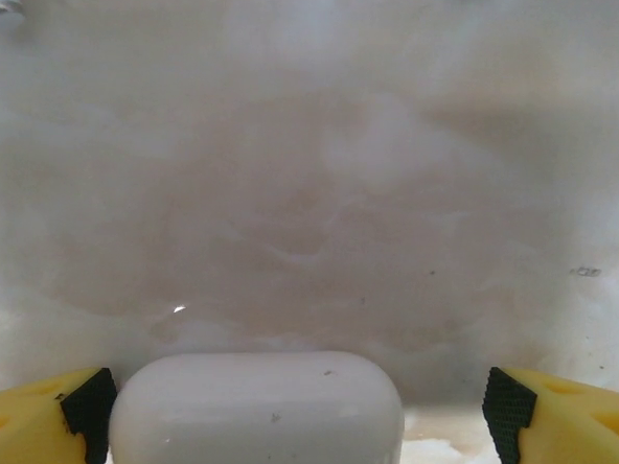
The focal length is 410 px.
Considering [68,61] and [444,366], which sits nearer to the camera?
[68,61]

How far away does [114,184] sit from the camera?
8.0 centimetres

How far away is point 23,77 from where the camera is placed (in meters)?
0.073

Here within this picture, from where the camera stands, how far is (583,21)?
7.7cm

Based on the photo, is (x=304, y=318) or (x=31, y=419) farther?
(x=304, y=318)

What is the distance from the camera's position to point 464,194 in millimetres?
85

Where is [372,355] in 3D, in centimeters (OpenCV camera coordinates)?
(1.4, 2.8, 9.4)

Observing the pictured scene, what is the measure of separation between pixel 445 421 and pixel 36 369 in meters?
0.097

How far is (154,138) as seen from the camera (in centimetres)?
7.8

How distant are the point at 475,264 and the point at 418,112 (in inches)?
1.37

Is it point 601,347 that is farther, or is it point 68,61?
point 601,347

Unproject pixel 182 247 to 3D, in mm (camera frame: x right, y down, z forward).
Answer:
(-26, 3, 84)

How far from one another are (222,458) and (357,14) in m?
0.085

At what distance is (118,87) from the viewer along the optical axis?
0.246 feet

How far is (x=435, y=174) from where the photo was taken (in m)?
0.083

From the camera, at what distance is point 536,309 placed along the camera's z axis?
9.3 cm

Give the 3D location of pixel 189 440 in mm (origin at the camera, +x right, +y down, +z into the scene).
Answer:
(-22, 39, 75)

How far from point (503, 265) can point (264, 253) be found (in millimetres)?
52

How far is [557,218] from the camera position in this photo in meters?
0.088

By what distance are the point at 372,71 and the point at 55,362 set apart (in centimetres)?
9.1
